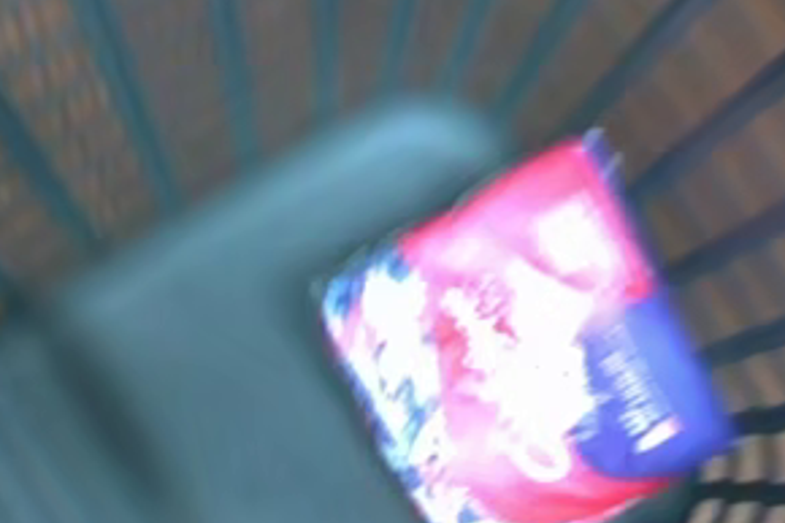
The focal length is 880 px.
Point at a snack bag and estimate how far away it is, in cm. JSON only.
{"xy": [502, 321], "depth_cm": 31.9}
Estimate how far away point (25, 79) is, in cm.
23.7
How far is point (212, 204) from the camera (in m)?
0.370
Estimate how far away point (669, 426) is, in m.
0.325
